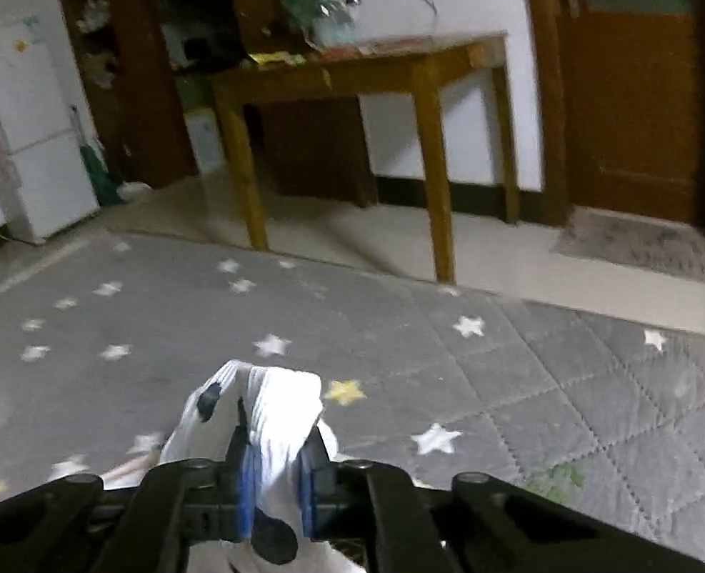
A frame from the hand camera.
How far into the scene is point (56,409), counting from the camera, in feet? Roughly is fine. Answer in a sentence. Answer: The camera is 1 ft from point (56,409).
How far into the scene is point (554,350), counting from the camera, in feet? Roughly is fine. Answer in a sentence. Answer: The camera is 1 ft from point (554,350).
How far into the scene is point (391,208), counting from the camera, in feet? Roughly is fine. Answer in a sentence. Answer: The camera is 8 ft from point (391,208).
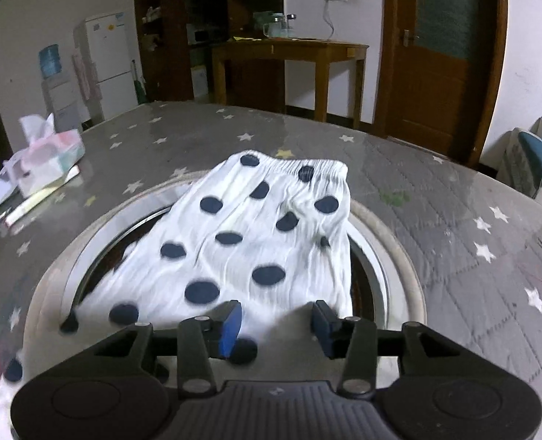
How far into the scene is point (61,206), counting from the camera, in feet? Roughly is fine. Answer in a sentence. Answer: The camera is 1 ft from point (61,206).
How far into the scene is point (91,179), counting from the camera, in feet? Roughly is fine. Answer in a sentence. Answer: The camera is 1 ft from point (91,179).
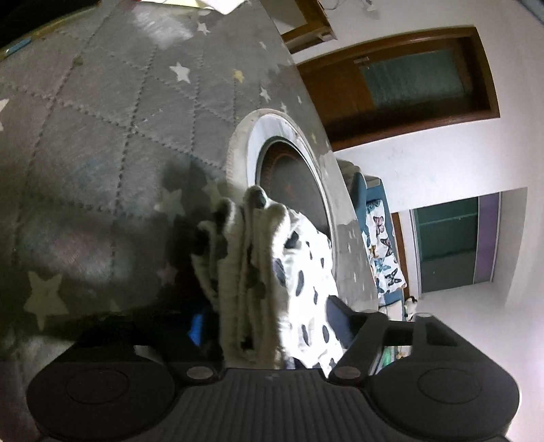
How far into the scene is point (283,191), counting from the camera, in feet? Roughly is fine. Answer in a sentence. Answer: The camera is 1 ft from point (283,191).
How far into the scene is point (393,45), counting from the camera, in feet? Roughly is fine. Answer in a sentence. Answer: The camera is 5 ft from point (393,45).
